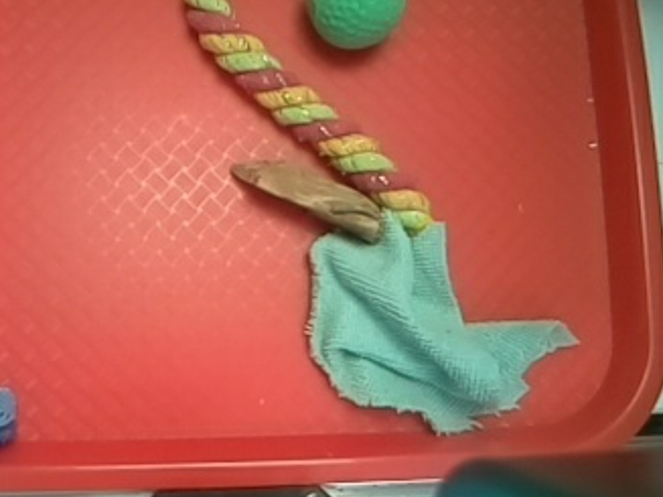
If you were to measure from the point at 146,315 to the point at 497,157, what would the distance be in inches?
6.94

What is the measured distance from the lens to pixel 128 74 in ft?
0.97

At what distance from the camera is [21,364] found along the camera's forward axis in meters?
0.27

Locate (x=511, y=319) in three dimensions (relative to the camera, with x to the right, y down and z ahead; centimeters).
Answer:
(8.2, 3.2, 32.0)

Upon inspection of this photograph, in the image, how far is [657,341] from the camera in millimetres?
320

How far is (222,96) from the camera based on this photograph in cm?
30.5

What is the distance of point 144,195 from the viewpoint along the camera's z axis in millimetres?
290

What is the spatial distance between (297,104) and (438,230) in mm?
81

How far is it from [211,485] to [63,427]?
6.9 centimetres

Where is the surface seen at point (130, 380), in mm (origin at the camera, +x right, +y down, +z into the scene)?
(-84, 56, 276)

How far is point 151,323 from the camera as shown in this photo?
0.28m

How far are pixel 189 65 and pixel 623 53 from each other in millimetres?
200

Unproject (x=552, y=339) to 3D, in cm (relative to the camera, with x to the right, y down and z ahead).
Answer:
(9.6, 4.0, 31.1)

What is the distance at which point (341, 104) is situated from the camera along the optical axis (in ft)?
1.04

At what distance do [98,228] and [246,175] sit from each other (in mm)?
69

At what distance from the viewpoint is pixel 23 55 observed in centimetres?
28.7

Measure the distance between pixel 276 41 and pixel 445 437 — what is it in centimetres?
19.2

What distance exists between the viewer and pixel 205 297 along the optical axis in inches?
11.39
